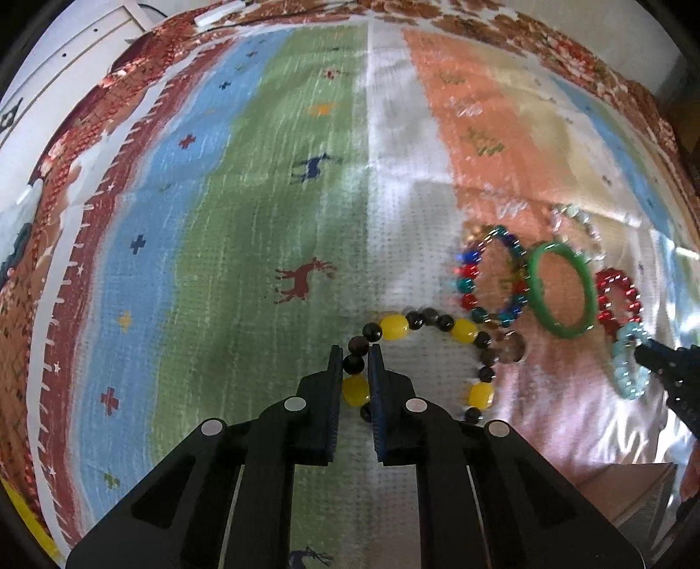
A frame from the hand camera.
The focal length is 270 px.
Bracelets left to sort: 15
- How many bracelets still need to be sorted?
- 15 bracelets
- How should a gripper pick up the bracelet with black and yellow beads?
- Gently, without overstretching it
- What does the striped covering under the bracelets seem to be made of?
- It seems to be made of woven fabric.
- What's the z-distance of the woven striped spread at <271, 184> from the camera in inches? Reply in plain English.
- I'd say 6.6 in.
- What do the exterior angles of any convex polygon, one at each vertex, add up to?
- They always add up to 360 degrees.
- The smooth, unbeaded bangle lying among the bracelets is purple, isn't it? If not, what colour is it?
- Green
